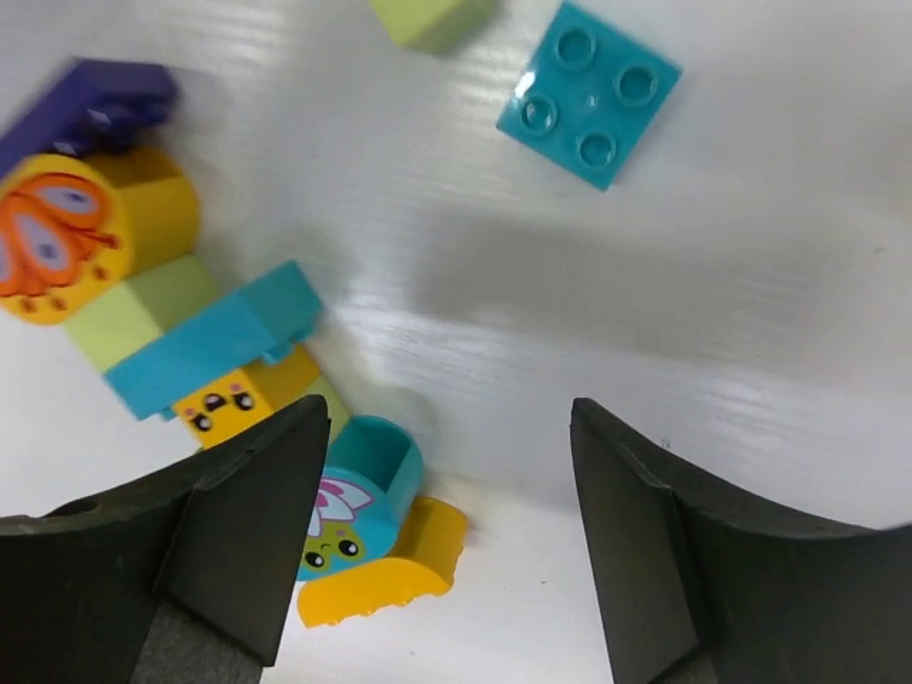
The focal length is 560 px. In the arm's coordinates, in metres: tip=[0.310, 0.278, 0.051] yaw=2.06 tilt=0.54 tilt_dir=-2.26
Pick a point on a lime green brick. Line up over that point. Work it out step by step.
Lime green brick: at (160, 298)
Going straight down, the gripper lands at: (474, 359)
Gap right in the image ≈ -0.091 m
Gap up in the image ≈ 0.023 m
Image right, in the arm's axes = (cos(yaw), sin(yaw)) = (cos(2.06), sin(2.06)) = (-0.470, 0.883)
Image up, in the arm's axes = (-sin(yaw), cos(yaw)) = (-0.883, -0.470)
Move = gap right × image right + gap up × image up = -0.091 × (-0.470, 0.883) + 0.023 × (-0.883, -0.470) = (0.022, -0.091) m
New position = tip + move = (0.310, 0.278) + (0.022, -0.091) = (0.332, 0.187) m
Length of the move = √(0.022² + (-0.091)²) = 0.094 m
Lined up already (within 0.02 m)? 0.094 ≥ 0.02, so no
